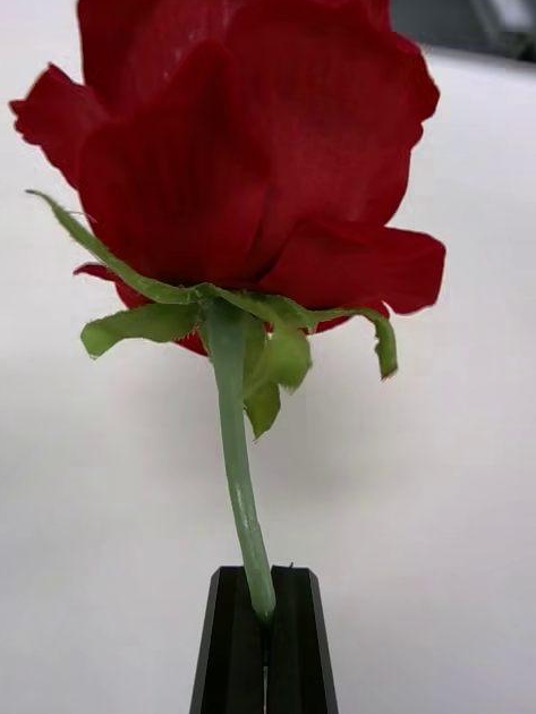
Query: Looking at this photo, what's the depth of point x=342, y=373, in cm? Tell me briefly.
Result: Point x=342, y=373 has a depth from the camera of 22.6cm.
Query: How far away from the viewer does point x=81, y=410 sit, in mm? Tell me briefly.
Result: The range from the camera to point x=81, y=410 is 179mm.
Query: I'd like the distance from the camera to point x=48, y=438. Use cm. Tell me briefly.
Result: The camera sees point x=48, y=438 at a depth of 17.2cm.
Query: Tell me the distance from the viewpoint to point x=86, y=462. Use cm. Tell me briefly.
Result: In this image, the depth of point x=86, y=462 is roughly 17.3cm.
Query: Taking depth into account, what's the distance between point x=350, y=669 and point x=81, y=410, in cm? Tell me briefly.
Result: The distance separating point x=350, y=669 and point x=81, y=410 is roughly 15.3cm.
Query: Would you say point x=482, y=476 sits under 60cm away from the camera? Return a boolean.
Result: true
